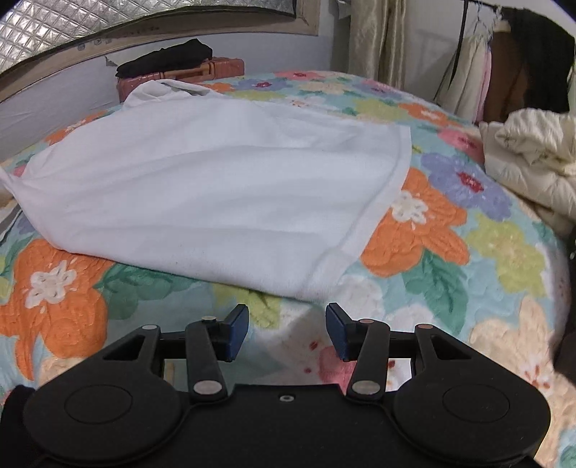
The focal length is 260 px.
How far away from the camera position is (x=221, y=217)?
0.737 feet

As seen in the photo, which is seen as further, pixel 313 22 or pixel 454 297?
pixel 313 22

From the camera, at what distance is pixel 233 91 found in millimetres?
552

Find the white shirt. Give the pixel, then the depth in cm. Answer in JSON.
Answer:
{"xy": [216, 191], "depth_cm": 25.1}

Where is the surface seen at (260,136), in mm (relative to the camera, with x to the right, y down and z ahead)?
(-36, -156, 342)

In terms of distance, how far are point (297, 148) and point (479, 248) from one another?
23.6cm

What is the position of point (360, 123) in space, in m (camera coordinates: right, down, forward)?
(0.127, -0.219, 0.413)

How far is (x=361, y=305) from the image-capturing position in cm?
17.4

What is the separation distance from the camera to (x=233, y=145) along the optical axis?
1.039 ft

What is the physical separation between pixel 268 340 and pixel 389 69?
1426 millimetres

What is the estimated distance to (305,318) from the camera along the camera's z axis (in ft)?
0.54

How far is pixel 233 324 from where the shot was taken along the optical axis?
10.7cm

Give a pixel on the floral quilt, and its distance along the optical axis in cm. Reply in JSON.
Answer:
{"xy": [425, 230], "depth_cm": 23.1}

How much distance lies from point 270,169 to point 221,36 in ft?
3.43

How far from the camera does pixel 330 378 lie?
14.0cm

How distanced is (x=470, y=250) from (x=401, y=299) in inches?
4.29

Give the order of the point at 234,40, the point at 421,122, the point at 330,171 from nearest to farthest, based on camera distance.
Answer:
the point at 330,171, the point at 421,122, the point at 234,40

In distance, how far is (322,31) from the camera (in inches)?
42.19

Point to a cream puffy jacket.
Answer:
(529, 155)

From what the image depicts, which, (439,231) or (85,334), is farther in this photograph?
(439,231)
